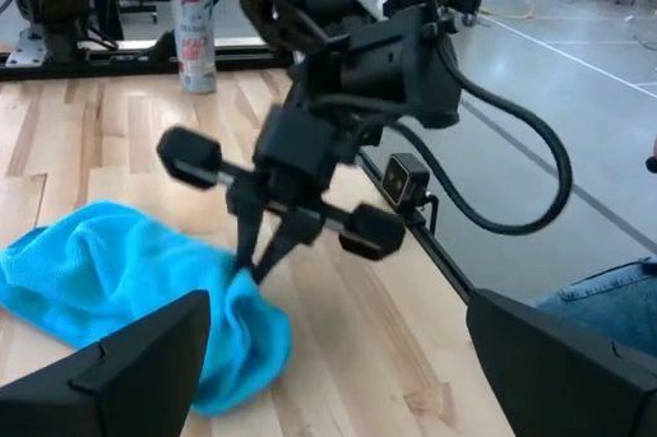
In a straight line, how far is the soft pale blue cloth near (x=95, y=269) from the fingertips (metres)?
0.28
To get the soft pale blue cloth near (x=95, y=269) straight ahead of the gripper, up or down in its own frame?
down
